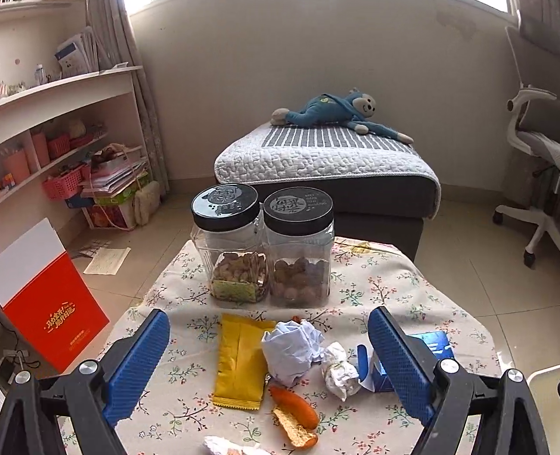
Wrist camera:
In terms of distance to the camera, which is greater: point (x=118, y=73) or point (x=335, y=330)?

Point (x=118, y=73).

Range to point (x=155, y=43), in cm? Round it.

96 cm.

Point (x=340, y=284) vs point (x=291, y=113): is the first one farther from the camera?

No.

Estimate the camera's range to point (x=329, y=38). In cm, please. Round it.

90 cm.

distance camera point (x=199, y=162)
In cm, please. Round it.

129 cm.

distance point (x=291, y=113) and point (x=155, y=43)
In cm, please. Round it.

83 cm.

